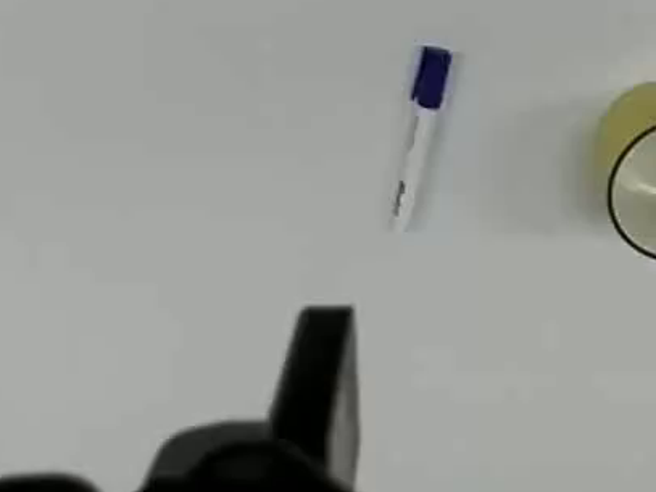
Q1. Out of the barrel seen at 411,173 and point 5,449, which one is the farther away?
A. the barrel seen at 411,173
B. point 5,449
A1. B

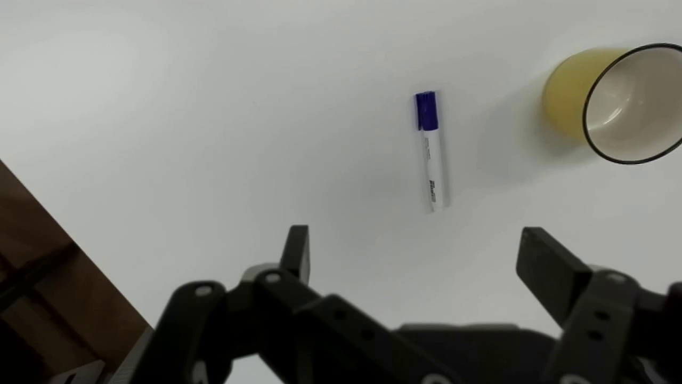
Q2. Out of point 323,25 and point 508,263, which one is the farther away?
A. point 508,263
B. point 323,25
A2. A

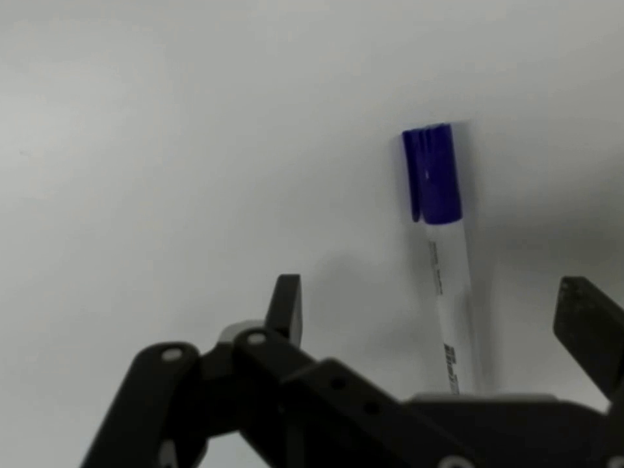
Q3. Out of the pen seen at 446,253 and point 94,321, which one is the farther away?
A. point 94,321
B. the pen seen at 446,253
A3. A

